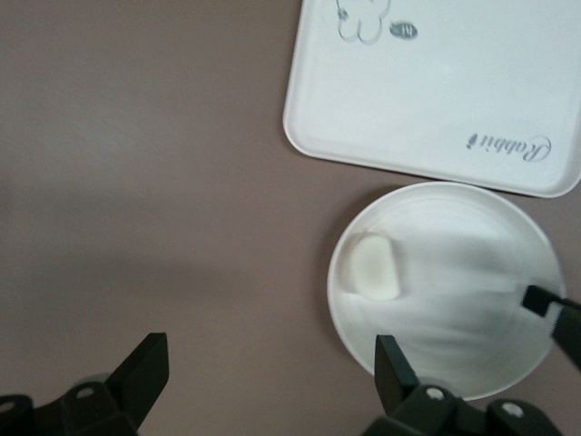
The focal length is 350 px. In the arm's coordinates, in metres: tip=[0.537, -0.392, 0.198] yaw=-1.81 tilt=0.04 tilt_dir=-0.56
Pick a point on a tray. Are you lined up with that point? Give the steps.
Tray: at (447, 90)
Going straight down, the gripper lands at: (281, 271)
Gap right in the picture: about 0.171 m
Gap up in the picture: about 0.183 m
Picture right, in the arm's axes = (cos(yaw), sin(yaw)) = (cos(-1.81), sin(-1.81)) = (-0.237, -0.972)
Picture up, in the arm's axes = (-sin(yaw), cos(yaw)) = (0.972, -0.237)
Move = gap right * picture right + gap up * picture up = 0.171 * (-0.237, -0.972) + 0.183 * (0.972, -0.237) = (0.137, -0.210) m
New position = tip + move = (0.537, -0.392) + (0.137, -0.210) = (0.674, -0.602) m
Length of the move = sqrt(0.137^2 + (-0.210)^2) = 0.251 m
Lined up (within 0.02 m)? 0.251 >= 0.02, so no
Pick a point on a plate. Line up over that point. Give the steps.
Plate: at (468, 250)
Going straight down, the gripper lands at: (281, 271)
Gap right in the picture: about 0.196 m
Gap up in the picture: about 0.019 m
Picture right, in the arm's axes = (cos(yaw), sin(yaw)) = (cos(-1.81), sin(-1.81)) = (-0.237, -0.972)
Picture up, in the arm's axes = (-sin(yaw), cos(yaw)) = (0.972, -0.237)
Move = gap right * picture right + gap up * picture up = 0.196 * (-0.237, -0.972) + 0.019 * (0.972, -0.237) = (-0.028, -0.195) m
New position = tip + move = (0.537, -0.392) + (-0.028, -0.195) = (0.509, -0.587) m
Length of the move = sqrt((-0.028)^2 + (-0.195)^2) = 0.197 m
Lined up before the move (within 0.02 m)? 0.197 >= 0.02, so no
